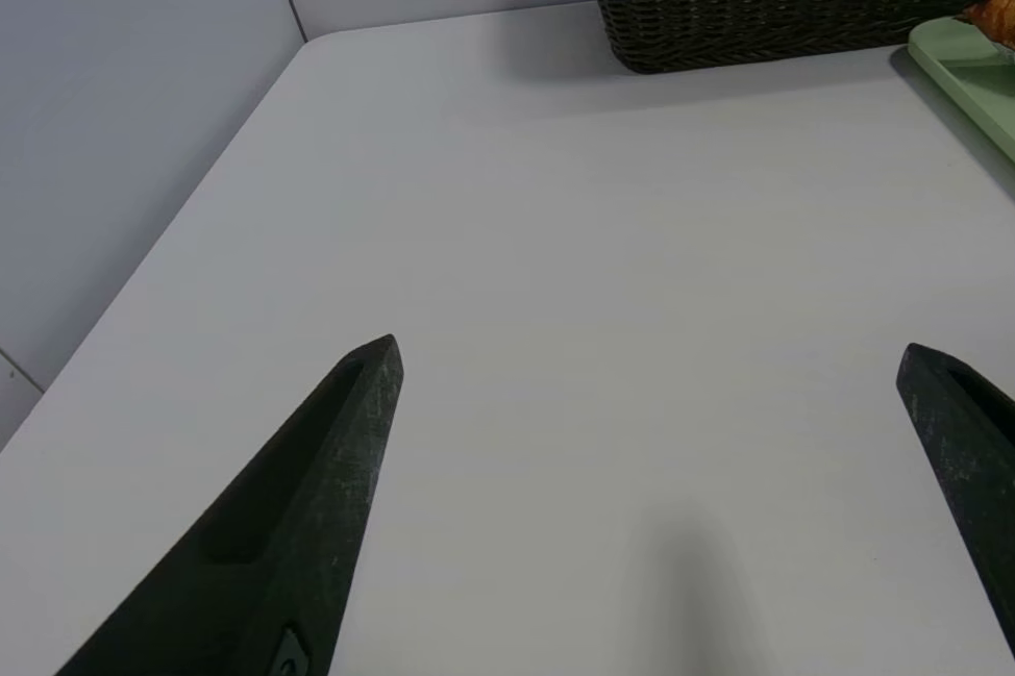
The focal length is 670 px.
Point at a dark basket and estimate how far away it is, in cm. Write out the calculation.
Location: (673, 34)
Edge pixels: (608, 36), (907, 36)
Apparent span = 907 - 608 = 299 px
Real span ≈ 19.2 cm
Depth = focal length · real span / apparent span = 670 · 19.2 / 299 = 43.0 cm
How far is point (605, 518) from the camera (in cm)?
20.6
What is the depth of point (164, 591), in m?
0.069
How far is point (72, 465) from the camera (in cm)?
24.6
